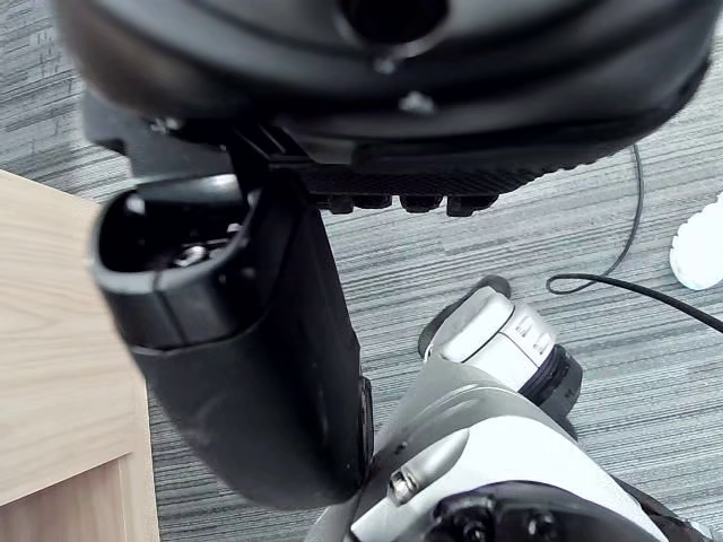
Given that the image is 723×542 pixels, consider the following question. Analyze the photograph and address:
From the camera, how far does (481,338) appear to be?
0.657 ft

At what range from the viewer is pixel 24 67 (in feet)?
2.841

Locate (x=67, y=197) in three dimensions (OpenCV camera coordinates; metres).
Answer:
(-0.498, -0.133, 0.554)

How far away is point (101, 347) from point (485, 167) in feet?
2.304

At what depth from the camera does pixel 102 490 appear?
61.9cm

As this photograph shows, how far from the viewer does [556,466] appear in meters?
0.081

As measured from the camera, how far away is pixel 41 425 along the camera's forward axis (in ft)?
1.451

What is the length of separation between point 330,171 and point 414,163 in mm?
16

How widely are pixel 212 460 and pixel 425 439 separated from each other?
58 mm

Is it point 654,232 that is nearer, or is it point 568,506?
point 568,506

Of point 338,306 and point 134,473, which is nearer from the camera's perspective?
point 338,306

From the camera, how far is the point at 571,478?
0.078m

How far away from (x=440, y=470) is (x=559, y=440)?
33 mm

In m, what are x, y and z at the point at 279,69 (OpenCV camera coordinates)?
(-0.012, -0.027, 0.045)

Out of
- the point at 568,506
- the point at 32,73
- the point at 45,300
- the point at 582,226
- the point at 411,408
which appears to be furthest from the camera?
the point at 32,73

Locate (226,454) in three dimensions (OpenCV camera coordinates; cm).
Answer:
(-2.9, 3.6, 7.0)

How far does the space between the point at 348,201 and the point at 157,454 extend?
0.799 meters

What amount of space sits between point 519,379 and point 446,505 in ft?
0.448

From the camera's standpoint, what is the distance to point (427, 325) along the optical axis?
1.977ft

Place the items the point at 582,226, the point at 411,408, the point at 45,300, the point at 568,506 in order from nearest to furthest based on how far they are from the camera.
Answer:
the point at 568,506 → the point at 411,408 → the point at 45,300 → the point at 582,226

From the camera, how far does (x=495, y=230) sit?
608mm

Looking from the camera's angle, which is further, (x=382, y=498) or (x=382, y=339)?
(x=382, y=339)

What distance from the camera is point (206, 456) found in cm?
7.2
